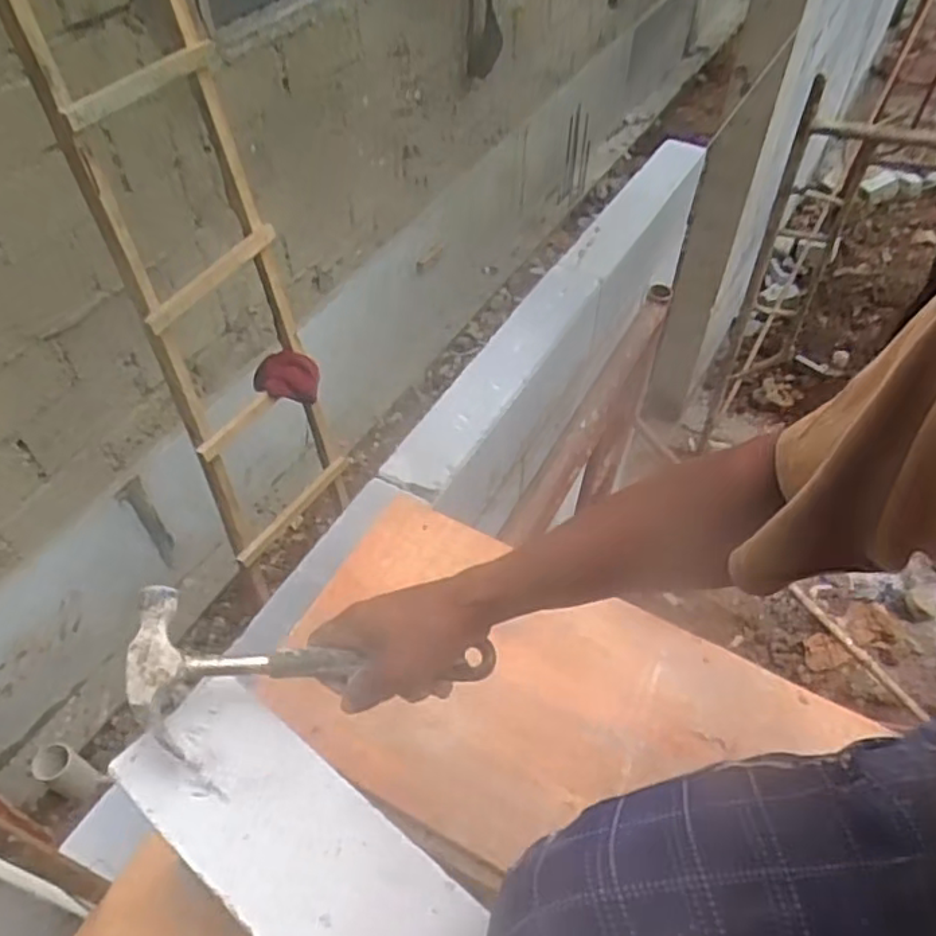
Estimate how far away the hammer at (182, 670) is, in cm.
53.0
